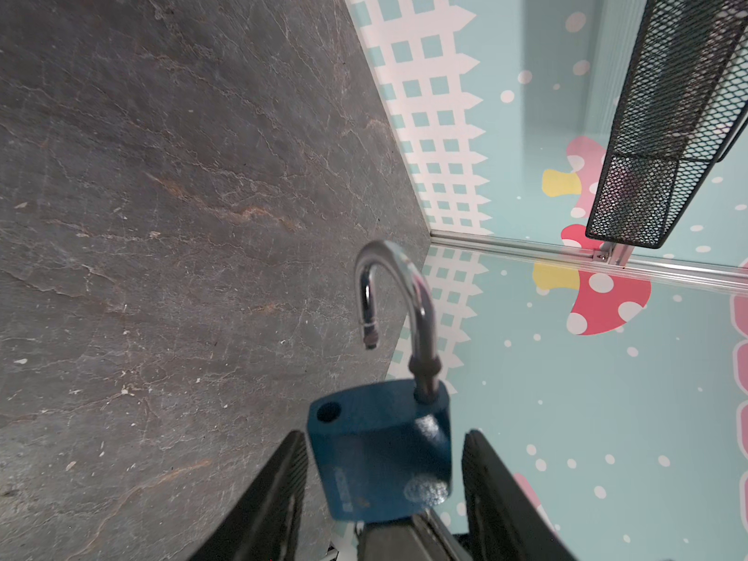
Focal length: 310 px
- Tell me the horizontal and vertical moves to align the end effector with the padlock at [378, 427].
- 0 mm to the left and 21 mm up.
